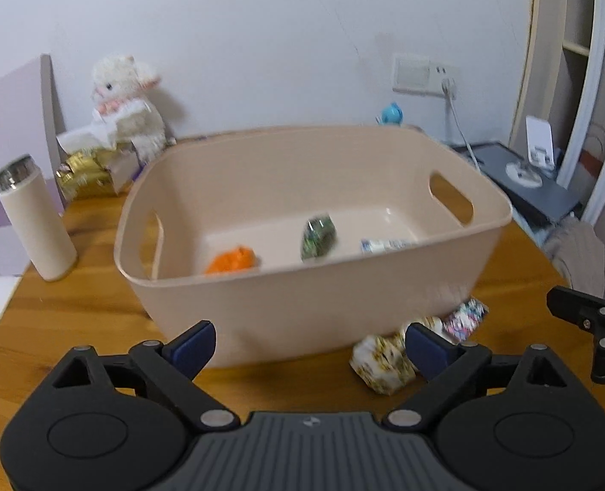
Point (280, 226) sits 38.1 cm from the camera.
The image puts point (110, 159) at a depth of 45.3 cm.
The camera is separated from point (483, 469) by 3.9 cm.
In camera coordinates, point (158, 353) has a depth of 9.7 cm.
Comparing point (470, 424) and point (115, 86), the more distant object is point (115, 86).
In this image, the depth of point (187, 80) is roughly 58.1 cm.
